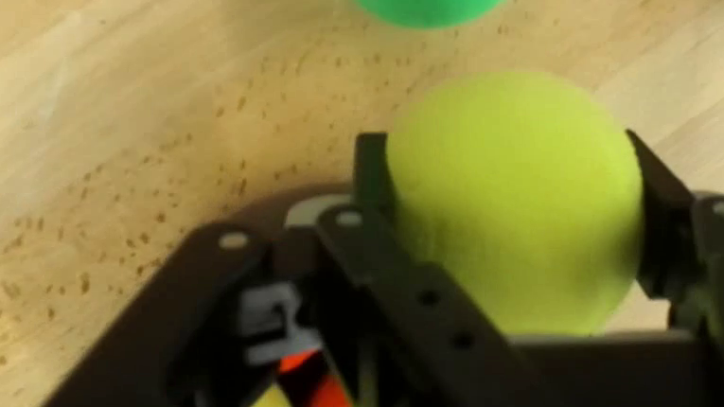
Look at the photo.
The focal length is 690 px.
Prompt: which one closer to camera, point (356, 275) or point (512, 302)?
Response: point (356, 275)

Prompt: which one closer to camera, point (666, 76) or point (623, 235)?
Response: point (623, 235)

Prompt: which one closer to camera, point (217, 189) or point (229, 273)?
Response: point (229, 273)

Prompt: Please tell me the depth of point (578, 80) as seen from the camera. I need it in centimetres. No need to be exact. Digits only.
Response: 27

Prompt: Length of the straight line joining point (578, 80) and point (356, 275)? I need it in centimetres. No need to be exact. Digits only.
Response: 20

